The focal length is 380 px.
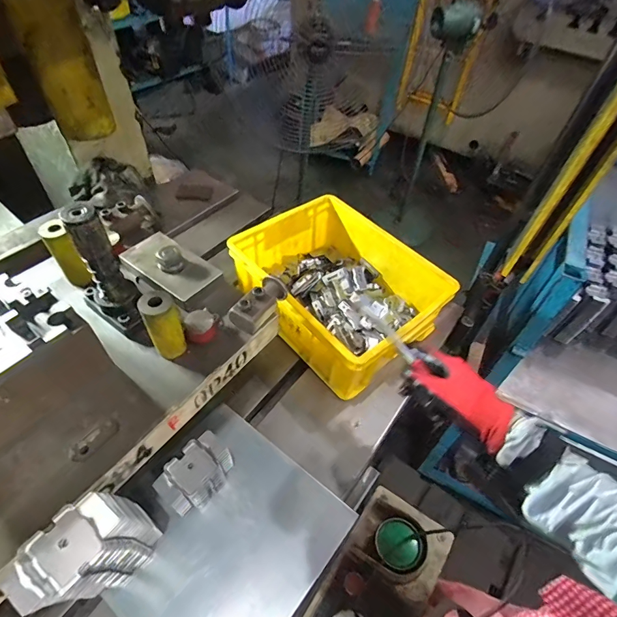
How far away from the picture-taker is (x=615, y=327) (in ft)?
3.58

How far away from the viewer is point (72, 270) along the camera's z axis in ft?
1.85

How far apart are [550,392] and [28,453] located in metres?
1.11

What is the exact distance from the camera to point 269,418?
2.014ft

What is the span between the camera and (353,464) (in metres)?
0.58

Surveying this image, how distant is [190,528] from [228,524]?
0.05 meters

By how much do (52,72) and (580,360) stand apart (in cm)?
130.0

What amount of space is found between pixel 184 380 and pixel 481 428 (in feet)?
1.19

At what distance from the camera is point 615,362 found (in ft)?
3.54

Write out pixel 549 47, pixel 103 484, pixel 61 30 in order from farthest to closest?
pixel 549 47
pixel 103 484
pixel 61 30

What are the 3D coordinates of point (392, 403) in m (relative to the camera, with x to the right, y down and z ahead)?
(0.142, 0.160, 0.633)

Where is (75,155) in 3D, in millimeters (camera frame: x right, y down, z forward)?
(-496, -325, 813)

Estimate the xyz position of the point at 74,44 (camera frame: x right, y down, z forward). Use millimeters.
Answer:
(-147, -166, 242)

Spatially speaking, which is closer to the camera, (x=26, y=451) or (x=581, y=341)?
(x=26, y=451)

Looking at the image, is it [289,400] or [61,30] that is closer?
[61,30]

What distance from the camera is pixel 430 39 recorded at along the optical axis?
2.09 meters

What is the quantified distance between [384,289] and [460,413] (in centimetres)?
37.8

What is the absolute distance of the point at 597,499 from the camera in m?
0.36

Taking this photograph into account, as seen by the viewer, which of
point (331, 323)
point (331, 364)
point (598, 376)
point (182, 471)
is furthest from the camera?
point (598, 376)

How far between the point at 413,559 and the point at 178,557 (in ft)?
1.13

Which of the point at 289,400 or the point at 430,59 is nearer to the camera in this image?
the point at 289,400

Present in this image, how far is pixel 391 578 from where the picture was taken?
575mm

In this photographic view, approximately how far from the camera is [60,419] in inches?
17.74
